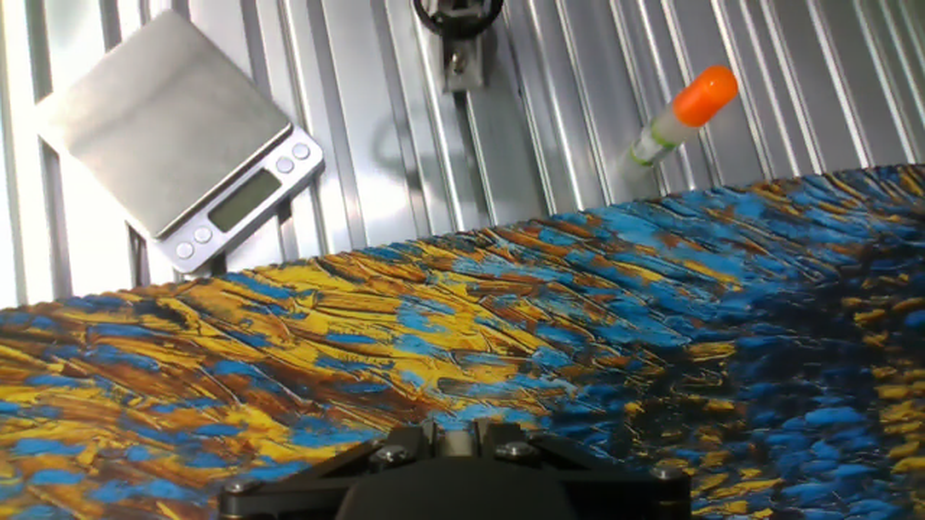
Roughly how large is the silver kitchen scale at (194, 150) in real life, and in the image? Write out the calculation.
True size ≈ 12.4 cm
Edges: (100, 60), (262, 222)
Apparent size = √((262 - 100)² + (222 - 60)²) = 229 px
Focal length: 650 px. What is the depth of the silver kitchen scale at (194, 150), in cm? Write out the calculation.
Depth = focal length · true size / apparent size = 650 · 12.4 / 229 = 35.2 cm
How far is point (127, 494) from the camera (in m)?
0.334
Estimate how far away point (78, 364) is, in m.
0.342
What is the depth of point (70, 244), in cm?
35.5
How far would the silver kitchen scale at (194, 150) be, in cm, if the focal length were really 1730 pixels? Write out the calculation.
Depth = focal length · true size / apparent size = 1730 · 12.4 / 229 = 93.7 cm
